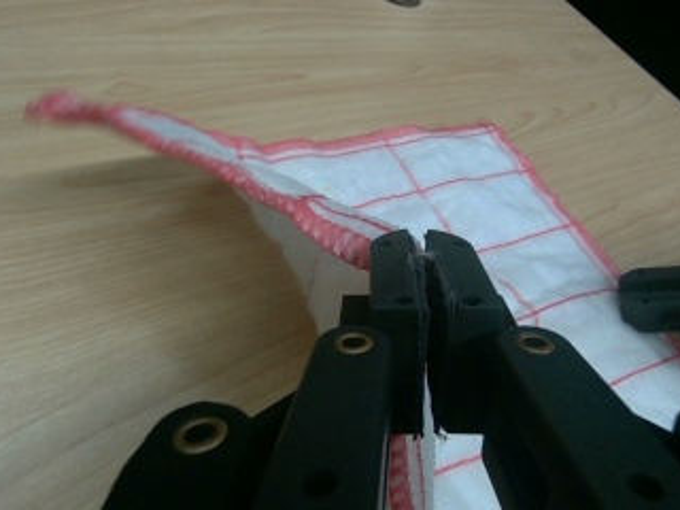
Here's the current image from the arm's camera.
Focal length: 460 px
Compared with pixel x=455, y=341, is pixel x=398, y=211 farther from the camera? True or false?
true

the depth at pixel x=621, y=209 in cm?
30 cm

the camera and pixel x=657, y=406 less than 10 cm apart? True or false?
false

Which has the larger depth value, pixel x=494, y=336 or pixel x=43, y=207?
pixel x=43, y=207

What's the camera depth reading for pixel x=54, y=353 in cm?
16 cm

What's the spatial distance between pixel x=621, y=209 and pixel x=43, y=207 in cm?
33 cm

